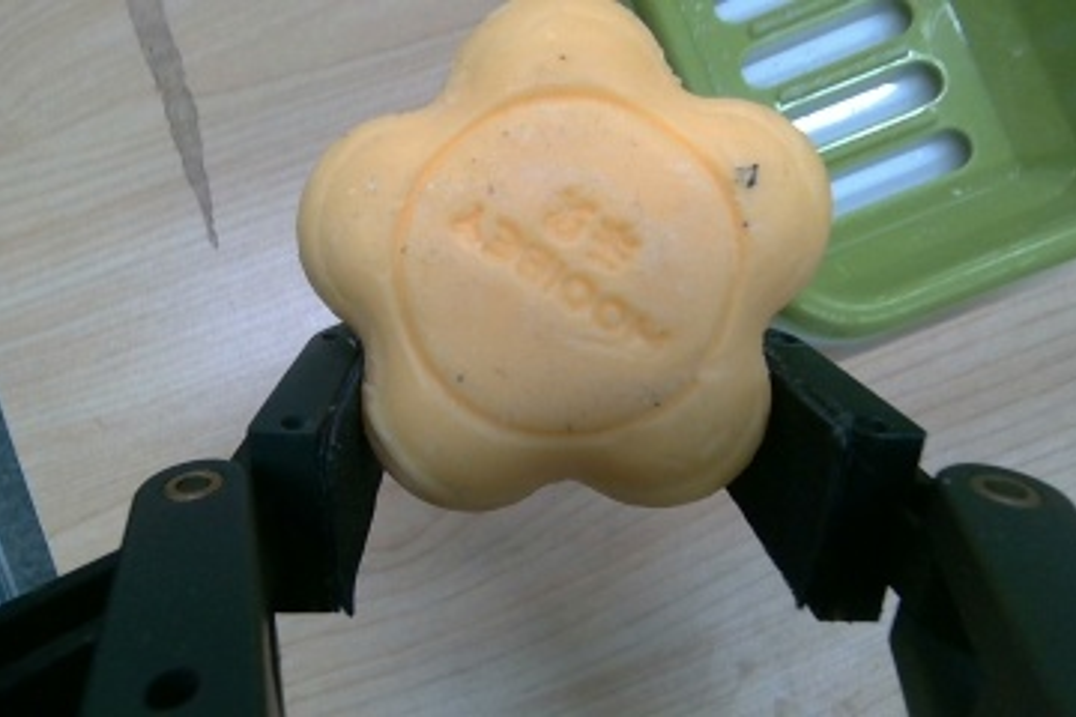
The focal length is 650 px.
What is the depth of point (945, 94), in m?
0.153
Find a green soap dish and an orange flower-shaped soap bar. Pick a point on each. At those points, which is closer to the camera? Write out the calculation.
Green soap dish: pixel (948, 97), depth: about 15.3 cm
Orange flower-shaped soap bar: pixel (566, 225), depth: about 6.7 cm
Comparison: 6.7 < 15.3
Closer to the camera: orange flower-shaped soap bar
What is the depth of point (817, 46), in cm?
15.6
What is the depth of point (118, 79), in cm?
17.4
